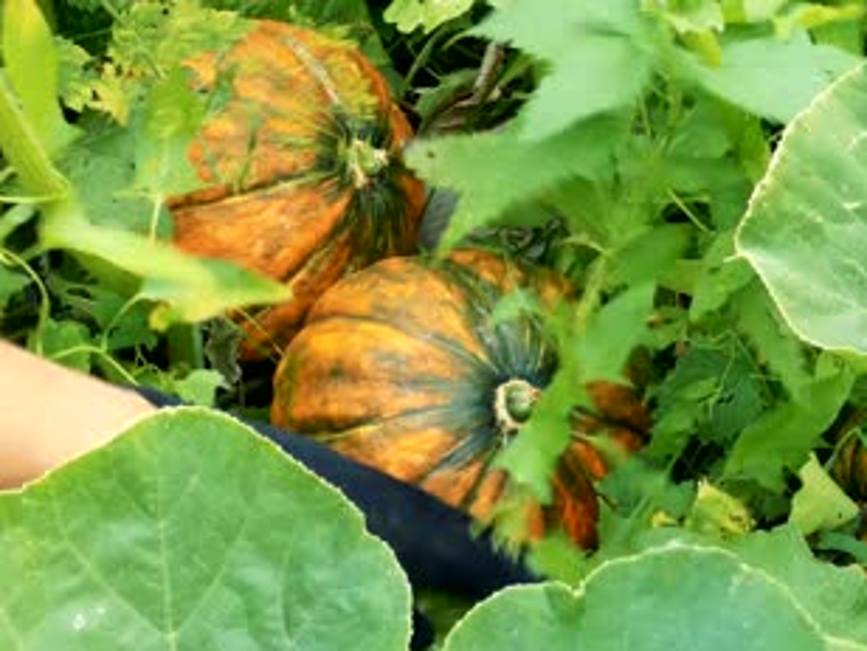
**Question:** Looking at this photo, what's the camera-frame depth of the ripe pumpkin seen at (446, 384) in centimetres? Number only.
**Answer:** 176

